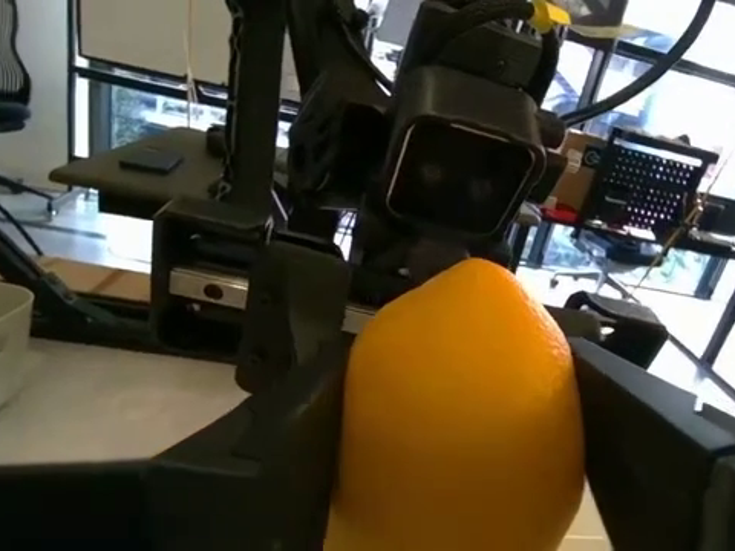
Question: In this picture, how far from the camera is the surface at (5, 196)?
Answer: approx. 3.05 meters

Question: In this picture, how far from the camera is the surface at (81, 29)?
Answer: approx. 2.75 meters

Question: In this picture, how far from the camera is the surface at (287, 516)?
Answer: approx. 0.07 meters

Question: In this picture, how far from the camera is the surface at (699, 161)?
Answer: approx. 1.95 meters

Question: In this picture, how far from the camera is the surface at (581, 170)?
Answer: approx. 2.07 meters

Question: In this picture, how far from the camera is the surface at (91, 210)?
Answer: approx. 3.16 meters

Question: If you stretched a string from the surface at (20, 326) straight to the surface at (699, 161), how long would it be?
Answer: approx. 2.32 meters

Question: Between the surface at (5, 196) and the surface at (91, 210), what's the distance?
Answer: approx. 0.43 meters

